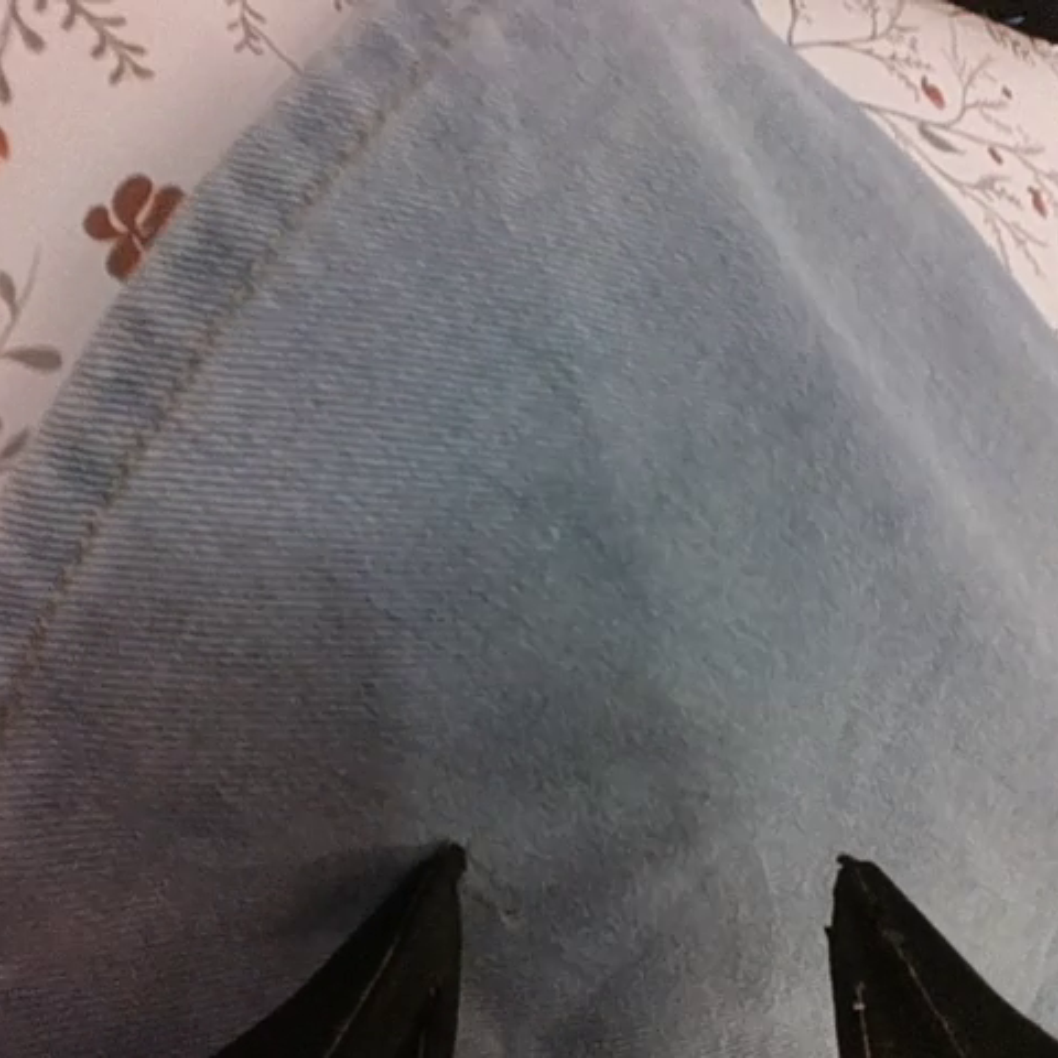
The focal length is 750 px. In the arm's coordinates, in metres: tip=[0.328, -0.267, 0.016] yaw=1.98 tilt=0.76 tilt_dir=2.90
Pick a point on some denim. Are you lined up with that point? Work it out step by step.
Denim: pixel (567, 474)
Going straight down, the gripper lands at: (586, 863)
Offset right in the image ≈ -0.003 m
Offset up in the image ≈ 0.060 m
Image right, in the arm's axes = (cos(yaw), sin(yaw)) = (cos(1.98), sin(1.98)) = (-0.398, 0.917)
Image up, in the arm's axes = (-sin(yaw), cos(yaw)) = (-0.917, -0.398)
Move = offset right × image right + offset up × image up = -0.003 × (-0.398, 0.917) + 0.060 × (-0.917, -0.398) = (-0.054, -0.027) m
New position = tip + move = (0.328, -0.267) + (-0.054, -0.027) = (0.274, -0.294) m
Distance to move = √((-0.054)² + (-0.027)²) = 0.060 m
Lined up (within 0.02 m)? 0.060 ≥ 0.02, so no
